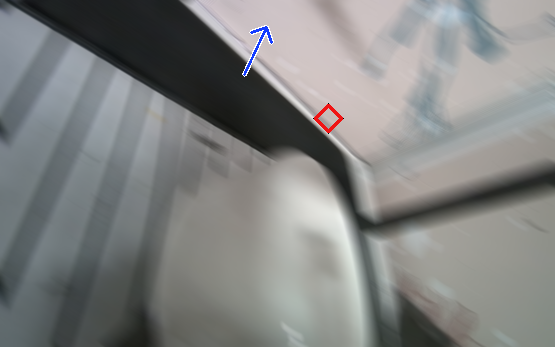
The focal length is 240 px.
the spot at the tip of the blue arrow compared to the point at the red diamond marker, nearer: the spot at the tip of the blue arrow
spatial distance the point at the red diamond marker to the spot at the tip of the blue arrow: 18.2 centimetres
